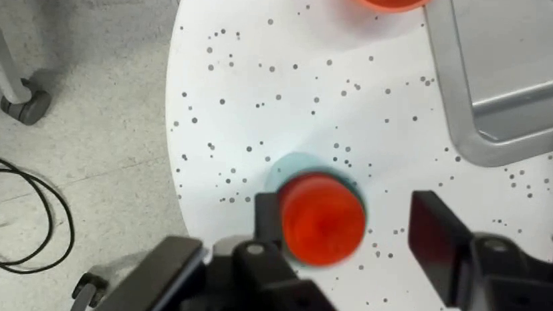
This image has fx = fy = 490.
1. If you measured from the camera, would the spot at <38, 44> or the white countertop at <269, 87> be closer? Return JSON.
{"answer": "white countertop at <269, 87>"}
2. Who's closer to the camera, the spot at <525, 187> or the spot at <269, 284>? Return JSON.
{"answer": "spot at <269, 284>"}
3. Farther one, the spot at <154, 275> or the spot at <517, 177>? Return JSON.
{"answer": "spot at <517, 177>"}
